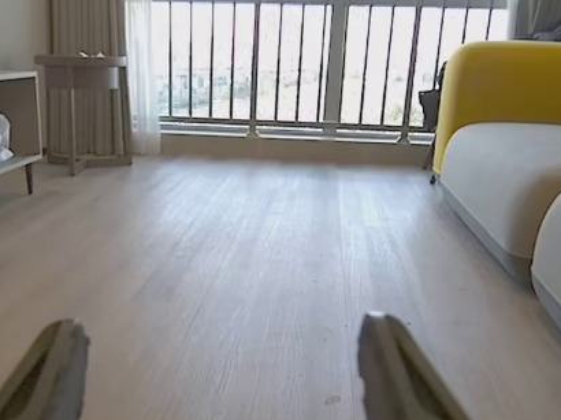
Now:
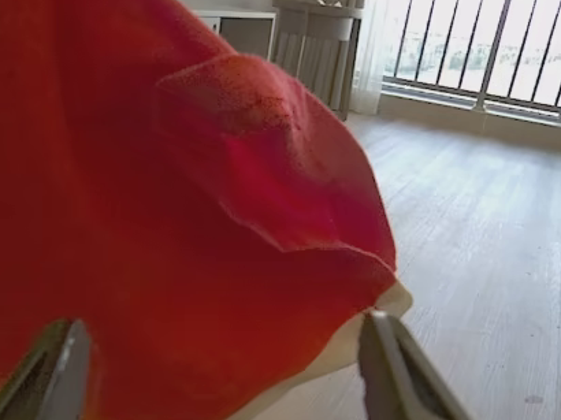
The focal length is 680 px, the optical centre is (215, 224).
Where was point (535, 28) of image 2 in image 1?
[285, 54]
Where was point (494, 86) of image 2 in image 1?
[261, 112]
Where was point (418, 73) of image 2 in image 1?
[191, 109]
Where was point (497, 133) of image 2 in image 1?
[272, 154]
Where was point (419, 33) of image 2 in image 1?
[184, 72]
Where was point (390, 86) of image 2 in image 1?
[168, 125]
